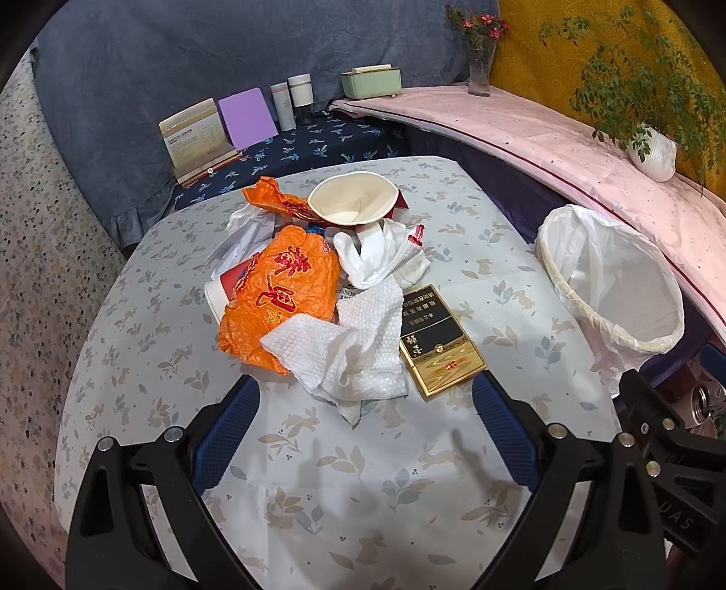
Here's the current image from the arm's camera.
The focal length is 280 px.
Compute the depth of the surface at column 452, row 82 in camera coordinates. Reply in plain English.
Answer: The surface at column 452, row 82 sits 97.7 centimetres from the camera.
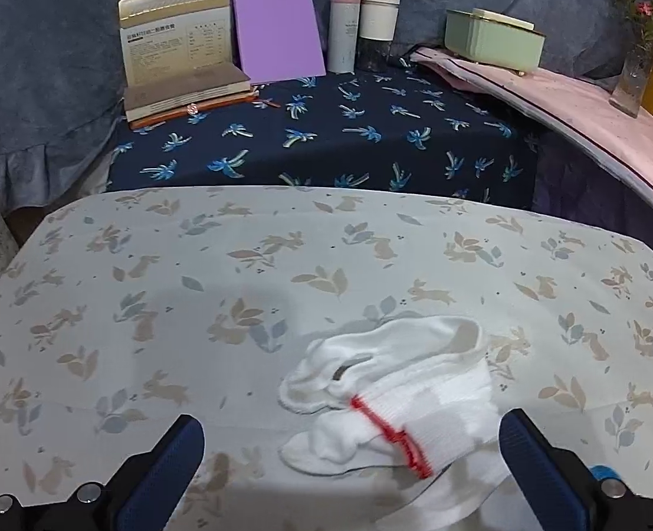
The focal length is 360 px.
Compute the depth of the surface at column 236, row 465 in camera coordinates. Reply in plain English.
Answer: The surface at column 236, row 465 sits 14.1 centimetres from the camera.
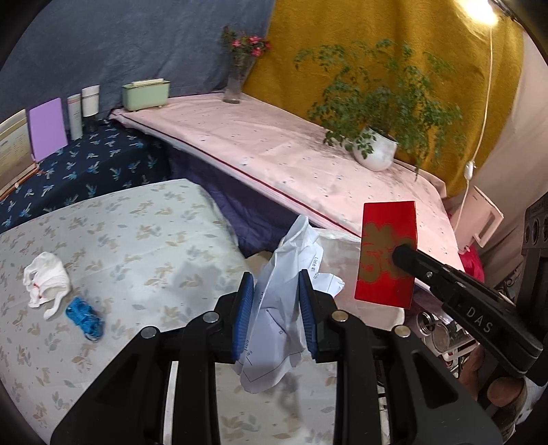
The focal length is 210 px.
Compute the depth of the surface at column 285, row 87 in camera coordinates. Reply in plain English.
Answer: The surface at column 285, row 87 sits 93.6 centimetres from the camera.
